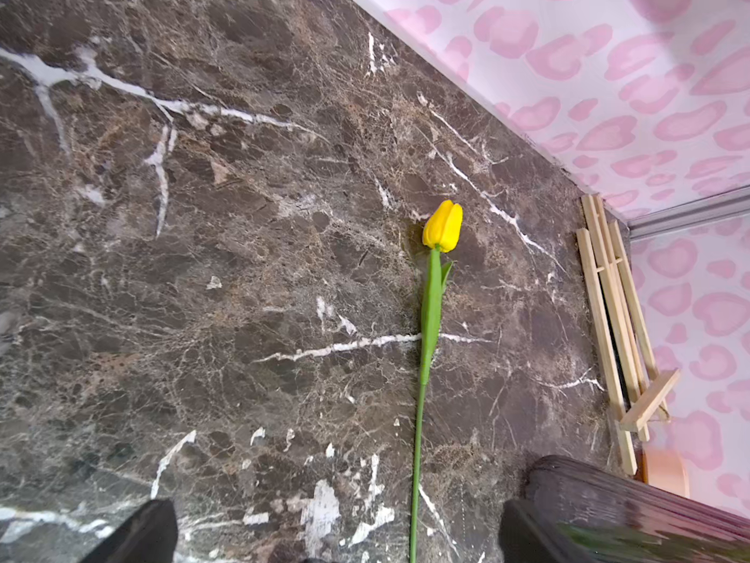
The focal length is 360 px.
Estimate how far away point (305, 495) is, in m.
0.264
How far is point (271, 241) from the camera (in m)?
0.272
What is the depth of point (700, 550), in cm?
29.3
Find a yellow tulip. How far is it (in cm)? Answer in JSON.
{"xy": [447, 219], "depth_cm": 33.9}
